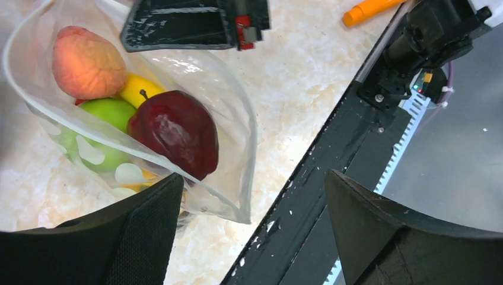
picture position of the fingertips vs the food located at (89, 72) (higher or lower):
lower
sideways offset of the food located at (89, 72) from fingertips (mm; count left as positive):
+149
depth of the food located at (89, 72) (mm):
227
